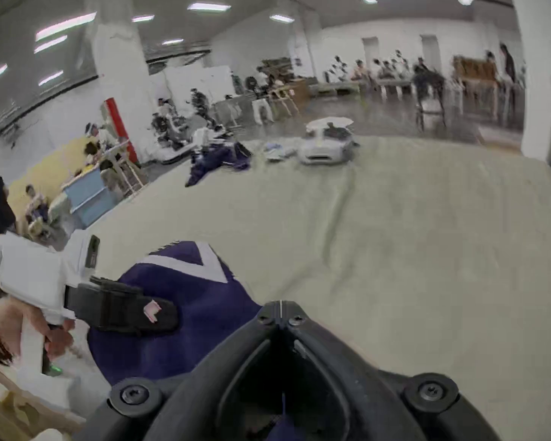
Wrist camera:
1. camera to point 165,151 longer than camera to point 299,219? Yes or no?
Yes.
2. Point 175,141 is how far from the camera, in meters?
3.31m.
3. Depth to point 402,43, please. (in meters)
4.21m.
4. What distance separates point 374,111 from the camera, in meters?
3.47m.
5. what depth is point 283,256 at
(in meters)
0.41m.
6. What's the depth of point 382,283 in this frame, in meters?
0.30m.
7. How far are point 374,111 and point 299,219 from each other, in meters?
4.06m.
